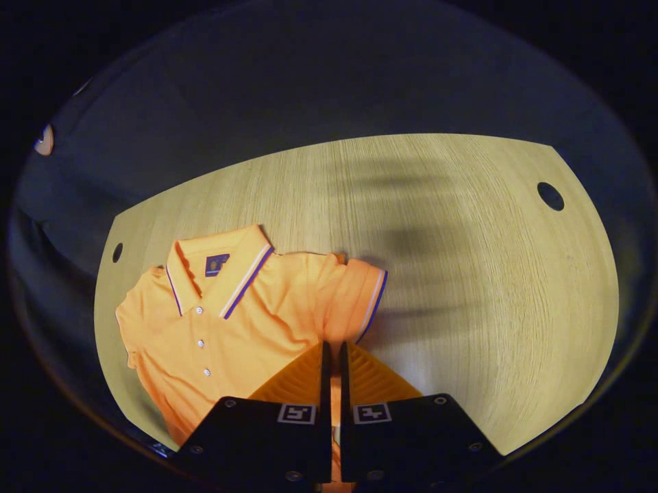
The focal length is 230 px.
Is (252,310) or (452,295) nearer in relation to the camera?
(452,295)

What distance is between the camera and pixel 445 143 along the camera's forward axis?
10.23 inches

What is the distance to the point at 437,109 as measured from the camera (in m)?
0.21

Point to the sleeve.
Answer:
(356,301)

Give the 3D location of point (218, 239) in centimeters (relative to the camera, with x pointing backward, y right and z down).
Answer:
(-25.3, -14.0, -1.0)

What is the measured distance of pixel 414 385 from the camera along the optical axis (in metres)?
0.15

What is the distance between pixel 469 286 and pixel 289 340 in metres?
0.18

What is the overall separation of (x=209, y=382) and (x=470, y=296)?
0.31 metres

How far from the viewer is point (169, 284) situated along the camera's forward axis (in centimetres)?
24.8

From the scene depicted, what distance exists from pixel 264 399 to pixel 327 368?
4.2 cm

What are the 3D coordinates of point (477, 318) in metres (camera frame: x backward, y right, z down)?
(-0.167, 0.144, 0.078)

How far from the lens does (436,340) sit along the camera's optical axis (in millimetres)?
169

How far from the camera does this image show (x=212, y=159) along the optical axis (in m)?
0.30

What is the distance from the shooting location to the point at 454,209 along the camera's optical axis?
8.56 inches

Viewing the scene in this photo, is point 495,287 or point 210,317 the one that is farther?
point 210,317

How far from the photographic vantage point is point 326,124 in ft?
0.85

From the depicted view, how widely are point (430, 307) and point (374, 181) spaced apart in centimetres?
17.6

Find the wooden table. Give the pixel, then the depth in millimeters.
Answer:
(473, 274), 185 millimeters

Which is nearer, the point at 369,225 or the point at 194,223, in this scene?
the point at 369,225
